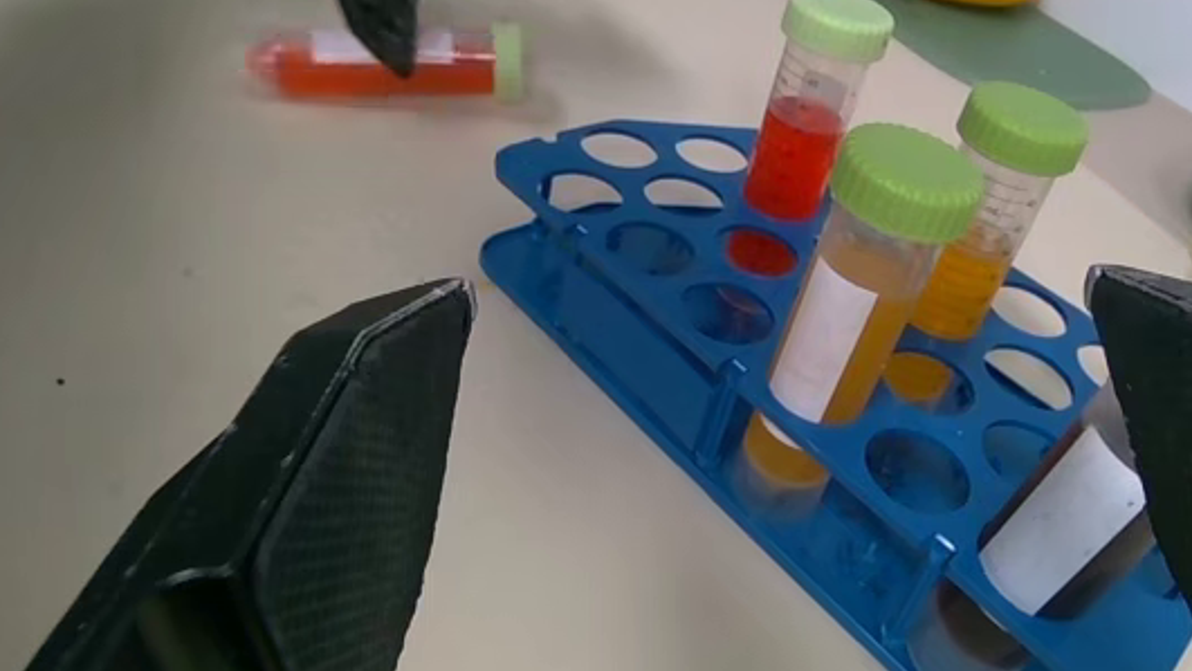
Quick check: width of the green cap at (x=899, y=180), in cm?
about 3.4 centimetres
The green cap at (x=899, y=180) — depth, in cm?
about 20.2 centimetres
